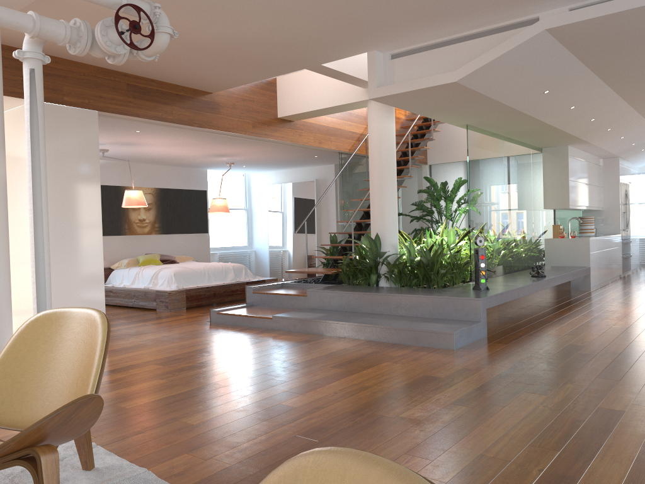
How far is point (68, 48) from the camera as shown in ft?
11.1

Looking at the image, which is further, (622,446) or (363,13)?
(363,13)

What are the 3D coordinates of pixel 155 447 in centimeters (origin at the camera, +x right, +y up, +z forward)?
(-82, -101, 274)

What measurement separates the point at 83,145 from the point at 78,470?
3616 millimetres

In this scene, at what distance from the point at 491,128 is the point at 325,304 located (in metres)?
3.07

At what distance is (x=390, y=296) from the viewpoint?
5.77m

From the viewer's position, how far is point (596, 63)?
5216 mm

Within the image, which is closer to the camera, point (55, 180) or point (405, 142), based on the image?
point (55, 180)

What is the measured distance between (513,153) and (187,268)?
5040mm

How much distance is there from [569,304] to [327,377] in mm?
4543

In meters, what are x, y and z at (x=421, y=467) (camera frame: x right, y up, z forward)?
(0.43, -0.98, 2.42)

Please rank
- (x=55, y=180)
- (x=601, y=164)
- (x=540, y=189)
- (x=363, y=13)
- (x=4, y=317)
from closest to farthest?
(x=4, y=317) < (x=363, y=13) < (x=55, y=180) < (x=540, y=189) < (x=601, y=164)

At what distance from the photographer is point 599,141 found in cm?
865

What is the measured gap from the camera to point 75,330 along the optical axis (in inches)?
93.0

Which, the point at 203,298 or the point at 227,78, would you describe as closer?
the point at 227,78

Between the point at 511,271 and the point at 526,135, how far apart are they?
1.88m

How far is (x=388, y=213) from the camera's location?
21.5 feet

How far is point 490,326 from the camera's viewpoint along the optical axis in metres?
5.80

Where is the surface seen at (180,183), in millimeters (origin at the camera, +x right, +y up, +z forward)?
(-2701, 1120, 10621)

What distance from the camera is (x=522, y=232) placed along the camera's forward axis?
26.9 feet

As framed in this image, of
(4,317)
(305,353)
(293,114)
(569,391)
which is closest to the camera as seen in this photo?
(569,391)

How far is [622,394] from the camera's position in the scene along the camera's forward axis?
335 cm

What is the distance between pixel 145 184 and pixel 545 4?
7.58m
